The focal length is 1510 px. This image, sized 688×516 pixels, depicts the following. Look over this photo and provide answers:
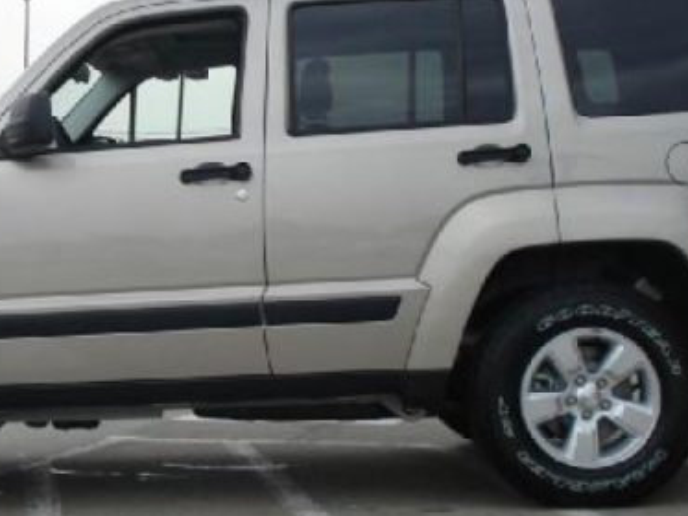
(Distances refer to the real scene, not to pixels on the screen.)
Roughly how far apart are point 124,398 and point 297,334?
0.72 meters

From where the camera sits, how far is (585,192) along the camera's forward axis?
587cm

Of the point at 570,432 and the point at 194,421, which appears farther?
the point at 194,421

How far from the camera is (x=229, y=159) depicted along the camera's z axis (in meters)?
5.80

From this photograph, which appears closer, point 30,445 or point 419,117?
point 419,117

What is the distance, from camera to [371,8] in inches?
238

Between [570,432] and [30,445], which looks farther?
[30,445]

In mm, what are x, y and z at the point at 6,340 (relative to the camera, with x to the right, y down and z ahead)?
(-1296, 316, 5732)

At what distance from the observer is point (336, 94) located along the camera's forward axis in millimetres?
5938

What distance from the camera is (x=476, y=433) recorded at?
591 cm

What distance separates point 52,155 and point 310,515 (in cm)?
175

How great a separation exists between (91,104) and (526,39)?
174cm

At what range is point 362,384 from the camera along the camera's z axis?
232 inches

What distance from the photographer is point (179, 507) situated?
619cm

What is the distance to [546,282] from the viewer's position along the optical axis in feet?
19.9

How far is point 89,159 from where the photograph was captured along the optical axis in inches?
229

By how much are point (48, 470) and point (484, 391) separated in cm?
247

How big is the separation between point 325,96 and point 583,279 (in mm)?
1247

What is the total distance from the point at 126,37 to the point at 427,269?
1.52 m

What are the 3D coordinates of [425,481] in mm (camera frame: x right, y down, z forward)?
(360, 1002, 6824)

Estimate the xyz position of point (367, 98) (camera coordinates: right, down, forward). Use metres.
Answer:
(0.09, -0.62, 5.95)
